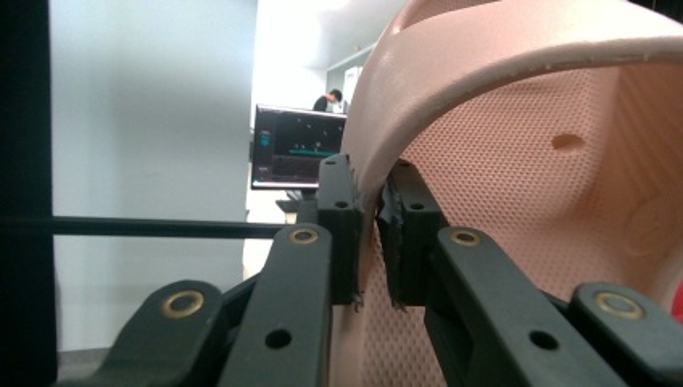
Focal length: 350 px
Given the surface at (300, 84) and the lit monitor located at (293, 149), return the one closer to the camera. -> the lit monitor located at (293, 149)
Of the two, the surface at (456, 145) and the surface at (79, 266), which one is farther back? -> the surface at (79, 266)
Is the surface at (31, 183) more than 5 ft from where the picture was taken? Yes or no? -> no
